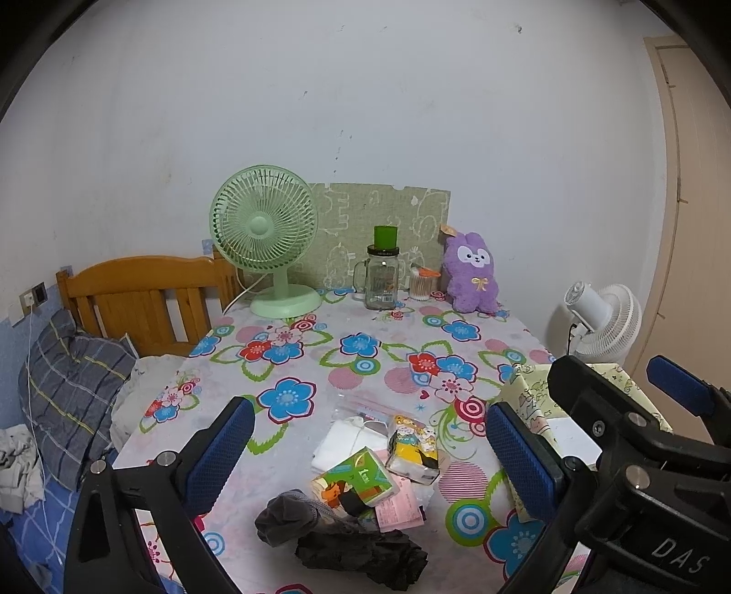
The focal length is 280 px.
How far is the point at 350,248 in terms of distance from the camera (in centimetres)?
72.0

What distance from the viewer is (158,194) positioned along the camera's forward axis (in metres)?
0.591

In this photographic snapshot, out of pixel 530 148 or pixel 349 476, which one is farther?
pixel 530 148

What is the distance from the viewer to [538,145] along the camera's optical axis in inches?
23.33

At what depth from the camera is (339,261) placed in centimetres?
73.3

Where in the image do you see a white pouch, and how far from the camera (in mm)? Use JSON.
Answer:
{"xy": [343, 441], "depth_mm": 280}

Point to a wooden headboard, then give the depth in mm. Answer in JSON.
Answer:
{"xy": [136, 301], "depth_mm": 694}

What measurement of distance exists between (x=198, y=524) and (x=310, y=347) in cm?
35.1

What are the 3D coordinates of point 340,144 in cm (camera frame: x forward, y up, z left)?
(59.7, 43.2, 7.0)

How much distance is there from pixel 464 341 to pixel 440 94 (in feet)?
2.049

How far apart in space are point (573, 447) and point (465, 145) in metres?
0.710

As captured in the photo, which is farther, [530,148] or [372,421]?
[530,148]

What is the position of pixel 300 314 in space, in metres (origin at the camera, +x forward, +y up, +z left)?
(0.608, 0.011, 0.150)

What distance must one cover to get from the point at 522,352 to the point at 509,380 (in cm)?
25.1

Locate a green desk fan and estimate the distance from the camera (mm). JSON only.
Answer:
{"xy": [267, 241], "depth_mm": 478}

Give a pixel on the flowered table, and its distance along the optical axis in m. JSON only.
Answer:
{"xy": [365, 365], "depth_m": 0.450}

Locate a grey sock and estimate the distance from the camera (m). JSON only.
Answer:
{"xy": [286, 521], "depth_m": 0.172}

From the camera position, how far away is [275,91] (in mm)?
512

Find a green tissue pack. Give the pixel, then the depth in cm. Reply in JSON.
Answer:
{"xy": [354, 479], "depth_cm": 22.2}

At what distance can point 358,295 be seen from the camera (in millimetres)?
722

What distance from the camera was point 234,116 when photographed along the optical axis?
0.530m

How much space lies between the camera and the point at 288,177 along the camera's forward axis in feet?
1.446

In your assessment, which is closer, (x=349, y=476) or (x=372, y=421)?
(x=349, y=476)
